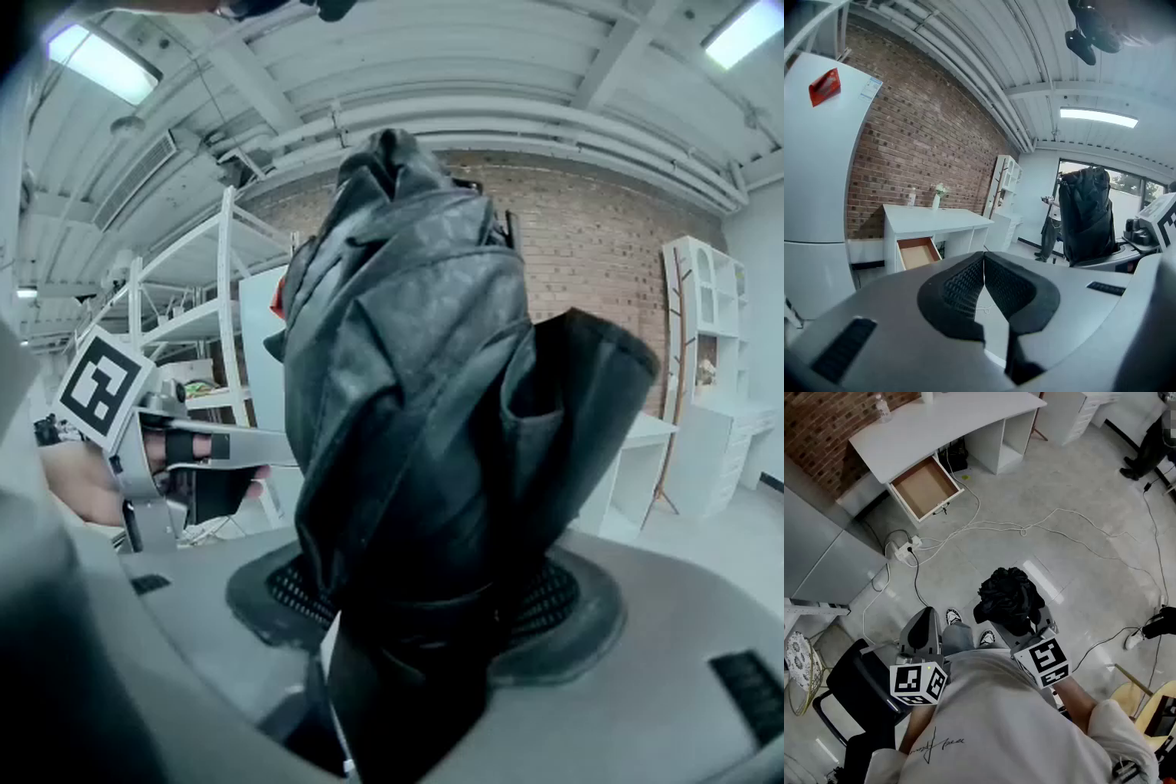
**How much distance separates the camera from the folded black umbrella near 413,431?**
2.4 in

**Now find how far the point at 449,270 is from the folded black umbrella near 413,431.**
1.8 in

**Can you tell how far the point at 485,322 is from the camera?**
2.5 in

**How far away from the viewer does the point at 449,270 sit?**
2.4 in

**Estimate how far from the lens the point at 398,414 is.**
2.5 in

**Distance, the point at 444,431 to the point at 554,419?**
1.2 in

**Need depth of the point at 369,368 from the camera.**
2.5 in

